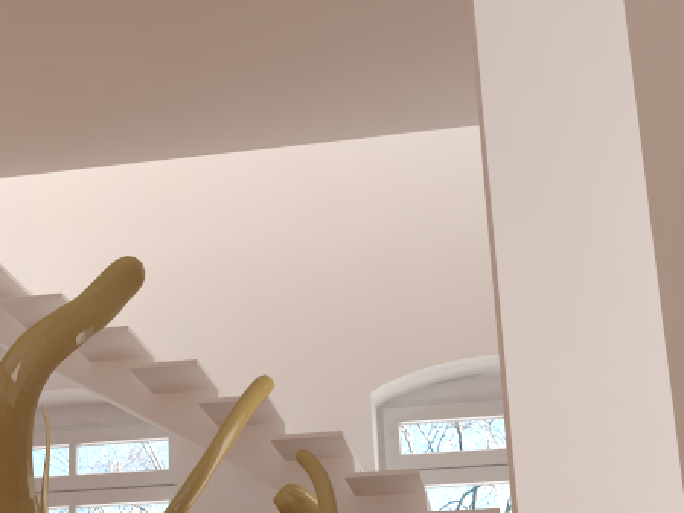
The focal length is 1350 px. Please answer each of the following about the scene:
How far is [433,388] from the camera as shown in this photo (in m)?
7.01

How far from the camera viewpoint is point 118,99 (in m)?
5.31

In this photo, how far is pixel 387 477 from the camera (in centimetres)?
544

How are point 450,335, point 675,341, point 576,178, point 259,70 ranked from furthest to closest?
point 450,335, point 259,70, point 576,178, point 675,341

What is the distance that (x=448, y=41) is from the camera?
507 cm

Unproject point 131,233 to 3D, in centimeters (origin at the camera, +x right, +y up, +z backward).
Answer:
(-111, 12, -711)

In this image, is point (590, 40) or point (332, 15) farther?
point (332, 15)

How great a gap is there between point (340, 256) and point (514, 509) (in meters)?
4.18

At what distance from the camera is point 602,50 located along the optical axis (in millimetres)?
2798

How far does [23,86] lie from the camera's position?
16.9 ft

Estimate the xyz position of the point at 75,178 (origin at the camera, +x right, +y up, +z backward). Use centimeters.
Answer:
(-144, 42, -726)

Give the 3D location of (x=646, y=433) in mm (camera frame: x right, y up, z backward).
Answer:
(554, -325, -2531)

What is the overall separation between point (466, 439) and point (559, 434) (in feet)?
20.3

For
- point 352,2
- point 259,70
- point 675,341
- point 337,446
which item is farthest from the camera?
point 337,446

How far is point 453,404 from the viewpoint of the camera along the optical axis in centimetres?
695

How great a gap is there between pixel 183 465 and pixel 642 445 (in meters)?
4.40

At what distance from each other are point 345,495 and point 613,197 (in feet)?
11.1

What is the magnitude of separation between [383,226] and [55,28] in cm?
260

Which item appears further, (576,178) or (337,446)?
(337,446)

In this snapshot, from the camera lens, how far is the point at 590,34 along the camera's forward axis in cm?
281

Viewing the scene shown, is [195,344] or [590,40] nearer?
[590,40]

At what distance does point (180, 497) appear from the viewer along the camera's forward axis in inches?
19.2

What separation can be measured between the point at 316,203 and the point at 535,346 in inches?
177
